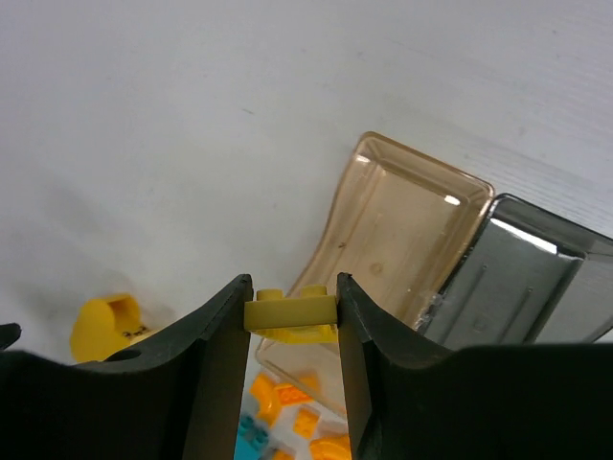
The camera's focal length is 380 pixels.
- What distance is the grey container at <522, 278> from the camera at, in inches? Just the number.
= 10.0
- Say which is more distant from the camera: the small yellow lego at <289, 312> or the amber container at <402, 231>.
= amber container
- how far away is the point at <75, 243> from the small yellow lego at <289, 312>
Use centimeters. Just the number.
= 32.4
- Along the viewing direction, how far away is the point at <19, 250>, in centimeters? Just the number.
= 39.1
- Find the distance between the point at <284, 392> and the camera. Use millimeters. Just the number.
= 300
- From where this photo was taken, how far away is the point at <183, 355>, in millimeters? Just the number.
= 72
